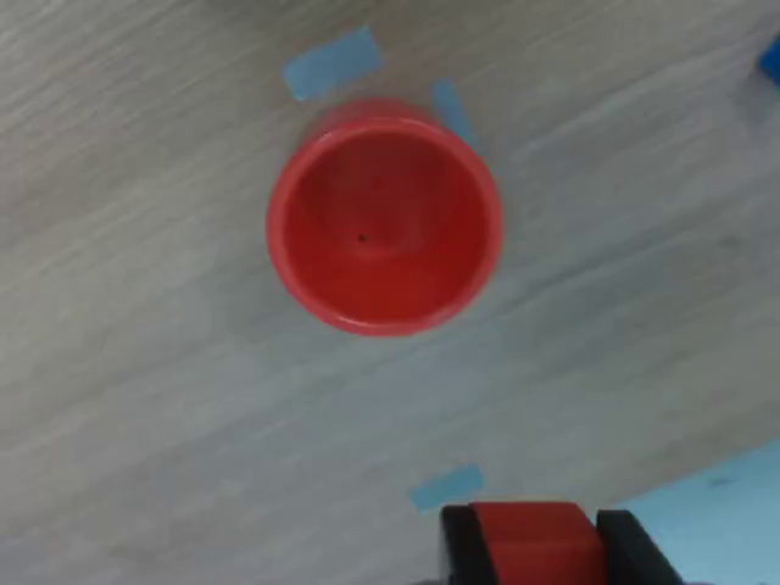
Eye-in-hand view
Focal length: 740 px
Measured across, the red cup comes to 97 millimetres.
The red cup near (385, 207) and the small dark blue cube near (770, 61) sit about 190 millimetres from each other.
